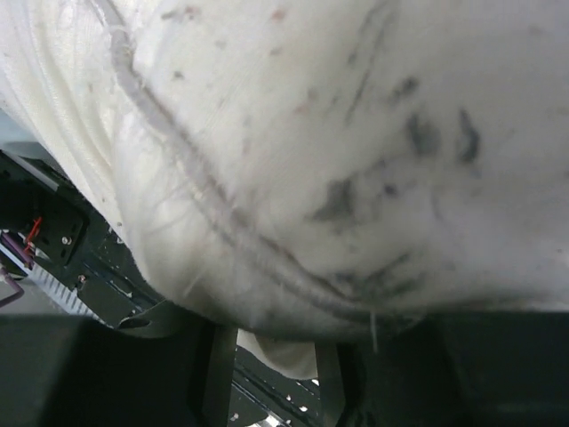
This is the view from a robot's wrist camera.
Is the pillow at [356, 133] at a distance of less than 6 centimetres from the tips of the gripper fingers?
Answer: no
